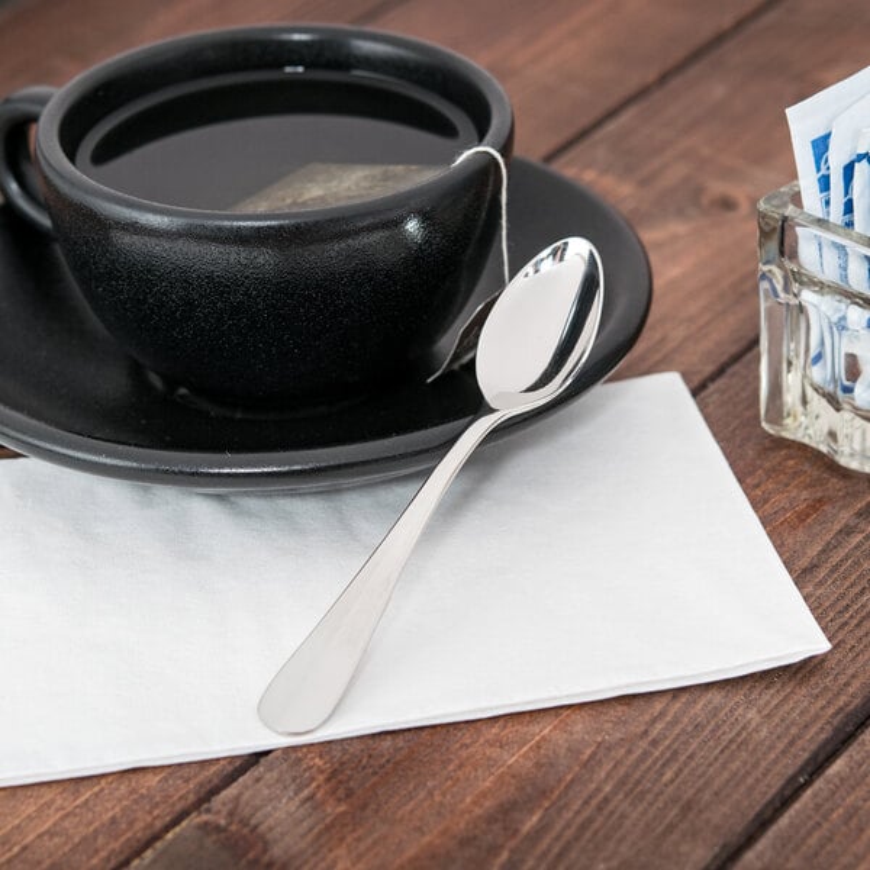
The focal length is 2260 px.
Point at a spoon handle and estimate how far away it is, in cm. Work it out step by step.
Position in the image: (358, 608)
Edges: (277, 730), (495, 411)
Apparent size = √((495 − 277)² + (730 − 411)²) = 386 px
True size ≈ 7.4 cm
Distance from the camera = focal length × true size ÷ apparent size = 2260 × 7.4 ÷ 386 = 43.3 cm
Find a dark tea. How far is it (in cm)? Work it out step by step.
Position in the image: (276, 141)
Edges: (76, 155), (476, 132)
Apparent size = √((476 − 76)² + (155 − 132)²) = 401 px
True size ≈ 9.0 cm
Distance from the camera = focal length × true size ÷ apparent size = 2260 × 9.0 ÷ 401 = 50.7 cm
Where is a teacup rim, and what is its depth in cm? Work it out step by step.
Position in the image: (271, 219)
Edges: (36, 145), (511, 115)
Apparent size = √((511 − 36)² + (145 − 115)²) = 476 px
True size ≈ 10.1 cm
Distance from the camera = focal length × true size ÷ apparent size = 2260 × 10.1 ÷ 476 = 48.0 cm
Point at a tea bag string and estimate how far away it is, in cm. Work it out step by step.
Position in the image: (502, 196)
Edges: (483, 145), (509, 282)
Apparent size = √((509 − 483)² + (282 − 145)²) = 139 px
True size ≈ 2.9 cm
Distance from the camera = focal length × true size ÷ apparent size = 2260 × 2.9 ÷ 139 = 47.2 cm
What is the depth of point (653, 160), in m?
0.61
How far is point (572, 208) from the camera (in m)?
0.54
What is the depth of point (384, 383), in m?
0.50
